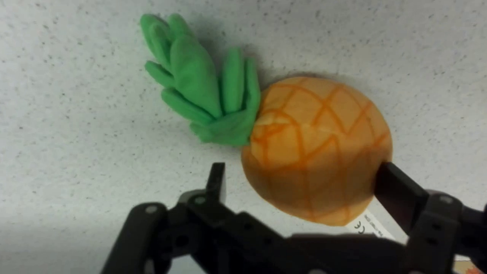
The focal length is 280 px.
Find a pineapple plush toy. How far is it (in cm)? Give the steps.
Pixel: (310, 132)
Endpoints: (160, 83), (375, 173)
Apparent span = √((375 - 160)² + (173 - 83)²) = 233 px
Real span ≈ 12.8 cm
Distance from the camera = focal length · real span / apparent span = 280 · 12.8 / 233 = 15.4 cm
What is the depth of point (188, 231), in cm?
11.4
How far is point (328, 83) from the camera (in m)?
0.16
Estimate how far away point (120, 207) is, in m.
0.25
